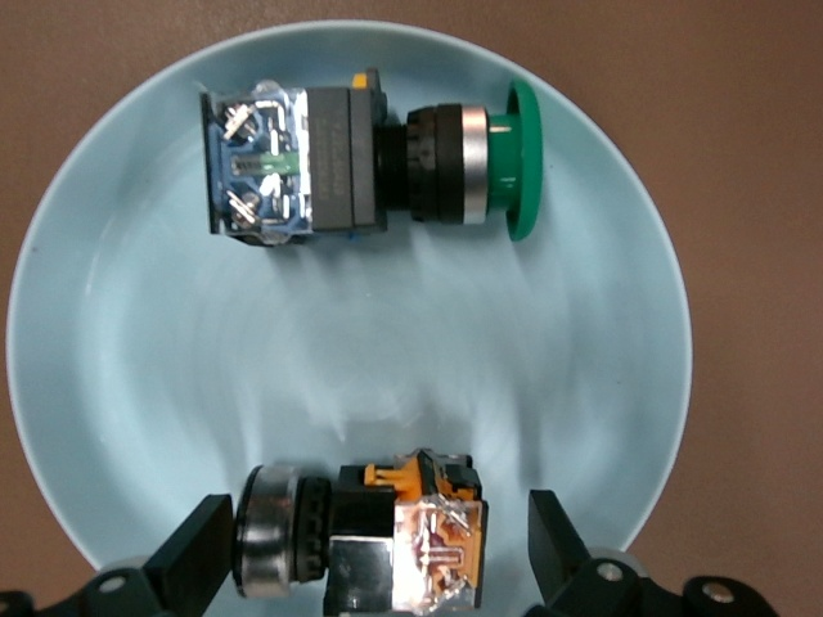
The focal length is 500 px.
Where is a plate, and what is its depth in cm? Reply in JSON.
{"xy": [181, 356], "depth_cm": 15.1}
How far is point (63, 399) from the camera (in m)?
0.14
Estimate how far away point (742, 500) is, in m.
0.16
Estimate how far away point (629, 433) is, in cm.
15.0
